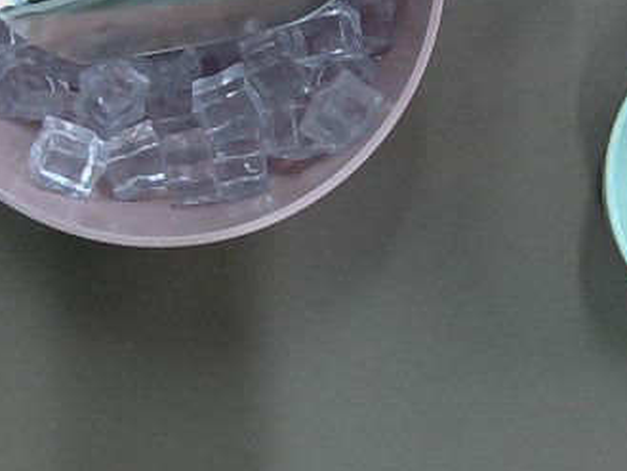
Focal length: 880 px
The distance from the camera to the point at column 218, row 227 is 315 mm.
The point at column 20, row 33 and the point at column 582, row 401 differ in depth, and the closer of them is the point at column 20, row 33.
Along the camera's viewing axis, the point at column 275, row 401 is 406 mm out.
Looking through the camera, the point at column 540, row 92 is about 401 mm away.
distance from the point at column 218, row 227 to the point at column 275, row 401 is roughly 121 mm
